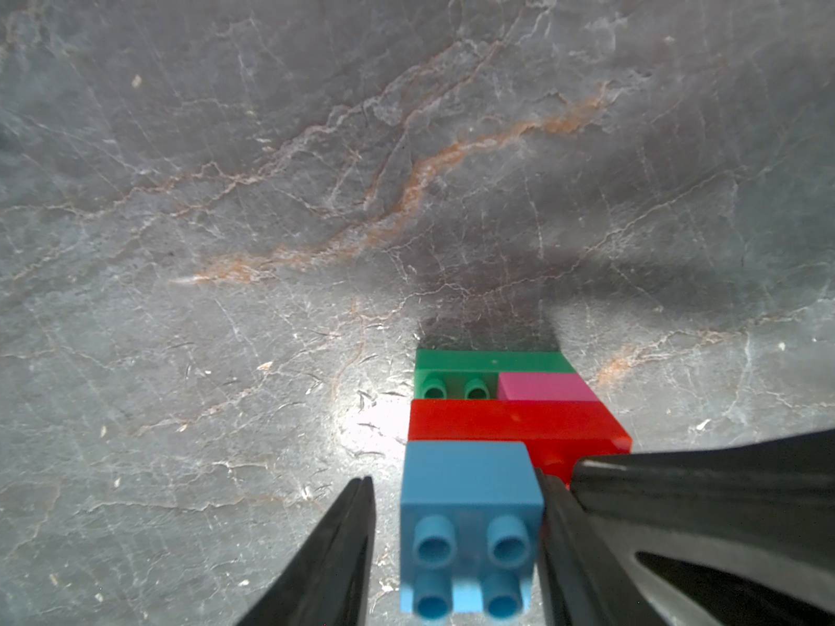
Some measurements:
The horizontal offset in the image from the tool tip to the red brick at (511,422) is 0.7 in right.
From the end effector fingertips to the small blue brick at (464,488) it is 0.8 in.
The approach depth from the fingertips to the red brick at (511,422) is about 0.6 in.
Aiming the end effector at the red brick at (511,422) requires, in the camera image, a move up.
